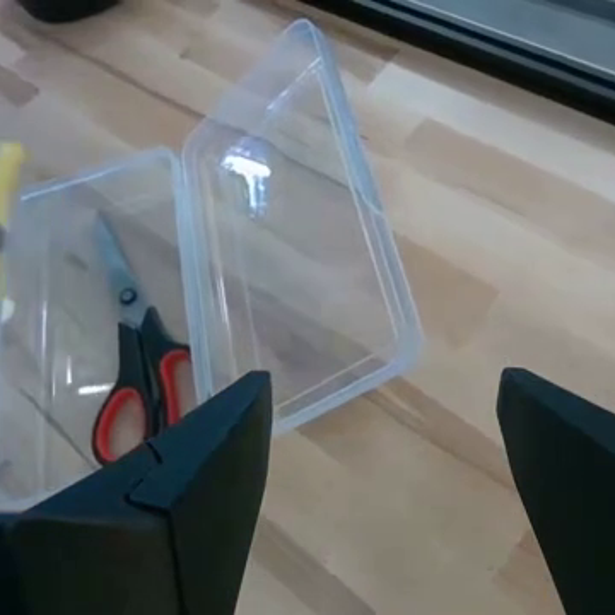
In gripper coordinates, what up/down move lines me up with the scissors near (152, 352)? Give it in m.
down: 0.087

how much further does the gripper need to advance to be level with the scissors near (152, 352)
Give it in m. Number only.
0.208

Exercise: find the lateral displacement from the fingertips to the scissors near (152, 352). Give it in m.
left: 0.127

